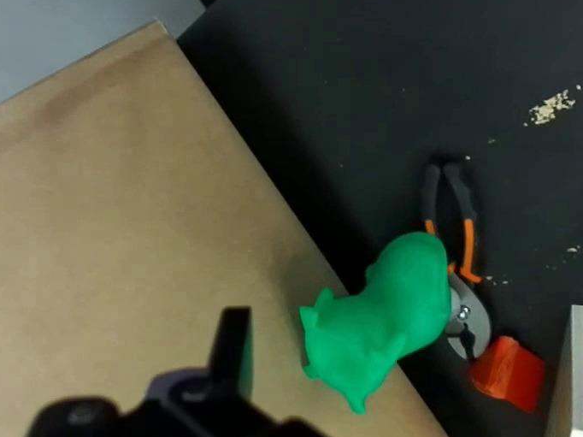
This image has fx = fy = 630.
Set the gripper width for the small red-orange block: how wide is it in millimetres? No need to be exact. 57 millimetres
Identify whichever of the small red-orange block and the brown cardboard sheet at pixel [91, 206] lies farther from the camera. the small red-orange block
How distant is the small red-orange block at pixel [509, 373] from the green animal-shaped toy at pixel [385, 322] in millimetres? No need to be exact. 125 millimetres
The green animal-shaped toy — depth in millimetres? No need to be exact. 426 millimetres
